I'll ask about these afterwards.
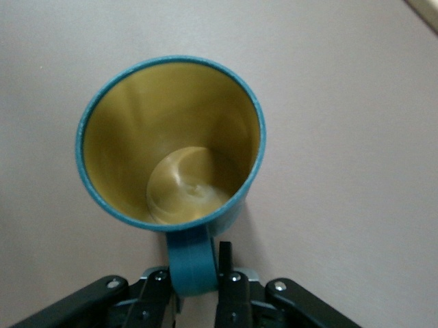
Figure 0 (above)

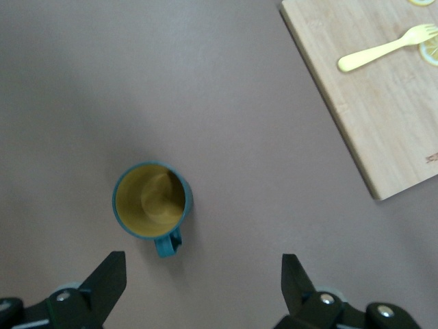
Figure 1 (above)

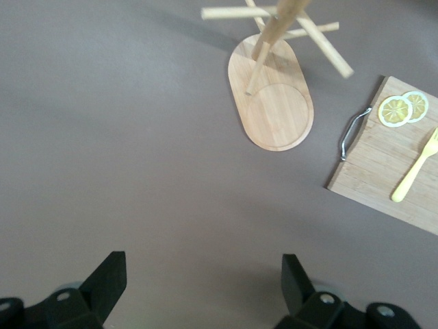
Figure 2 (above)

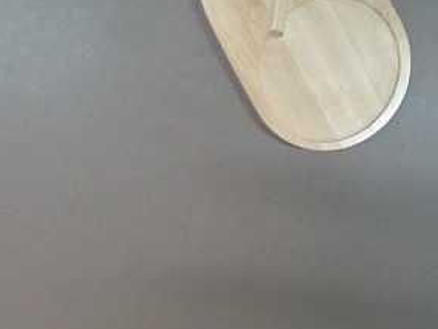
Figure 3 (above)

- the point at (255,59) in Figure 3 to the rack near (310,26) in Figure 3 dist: 0.052 meters
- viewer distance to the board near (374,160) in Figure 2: 0.520 meters
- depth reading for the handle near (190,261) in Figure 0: 0.110 meters
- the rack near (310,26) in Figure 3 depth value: 0.542 meters
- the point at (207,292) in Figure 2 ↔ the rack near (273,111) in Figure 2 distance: 0.425 meters
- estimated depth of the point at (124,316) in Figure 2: 0.612 meters
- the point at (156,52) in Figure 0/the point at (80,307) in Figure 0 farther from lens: The point at (156,52) in Figure 0
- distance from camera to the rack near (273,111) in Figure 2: 0.509 meters
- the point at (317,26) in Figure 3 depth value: 0.542 meters
